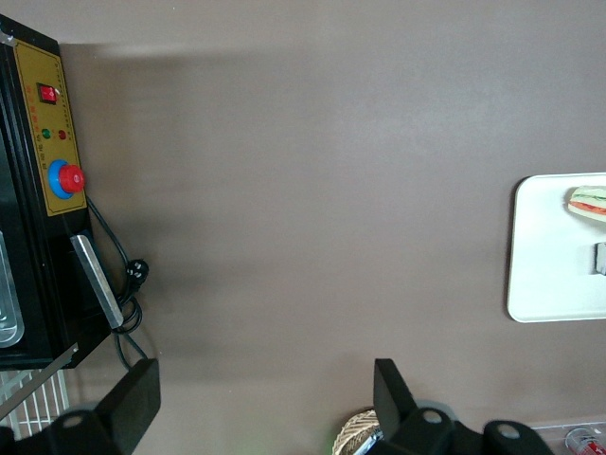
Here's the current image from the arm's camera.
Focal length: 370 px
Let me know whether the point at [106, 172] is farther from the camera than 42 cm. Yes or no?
Yes

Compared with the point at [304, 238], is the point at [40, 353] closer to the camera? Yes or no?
Yes

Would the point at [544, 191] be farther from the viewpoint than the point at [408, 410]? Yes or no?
Yes

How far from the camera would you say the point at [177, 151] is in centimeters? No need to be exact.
Approx. 58 cm

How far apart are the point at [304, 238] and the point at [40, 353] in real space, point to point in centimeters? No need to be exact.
Approx. 40 cm

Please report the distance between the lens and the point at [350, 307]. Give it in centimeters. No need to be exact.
Approx. 65 cm

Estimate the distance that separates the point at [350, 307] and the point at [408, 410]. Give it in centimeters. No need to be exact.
Approx. 55 cm

